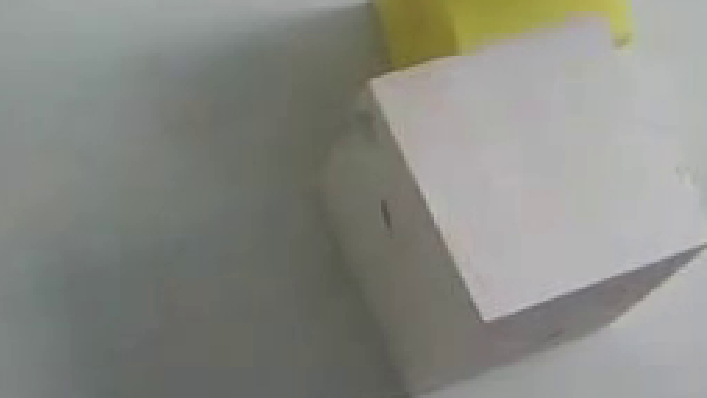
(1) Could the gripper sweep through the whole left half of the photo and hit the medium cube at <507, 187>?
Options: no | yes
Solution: no
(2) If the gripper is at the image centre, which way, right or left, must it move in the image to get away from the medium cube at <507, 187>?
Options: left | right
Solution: left
